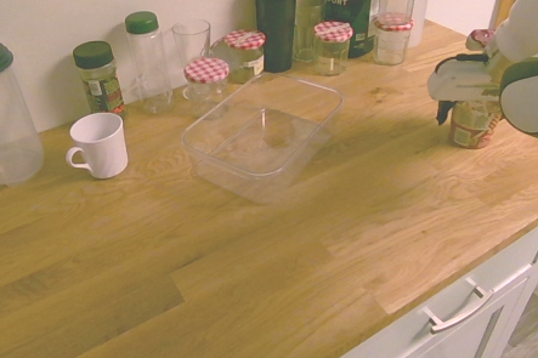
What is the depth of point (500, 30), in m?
0.65
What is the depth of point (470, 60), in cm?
68.1
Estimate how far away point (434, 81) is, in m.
0.73
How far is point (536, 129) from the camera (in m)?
0.54
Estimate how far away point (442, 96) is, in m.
0.74
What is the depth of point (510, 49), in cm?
63.2
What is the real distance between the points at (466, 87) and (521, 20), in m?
0.14
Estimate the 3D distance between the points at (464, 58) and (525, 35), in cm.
9.2
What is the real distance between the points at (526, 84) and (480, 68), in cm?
17.5
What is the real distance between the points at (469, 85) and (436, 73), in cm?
5.1
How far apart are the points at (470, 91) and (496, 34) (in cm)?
10.2
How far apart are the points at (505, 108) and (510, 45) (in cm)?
12.3
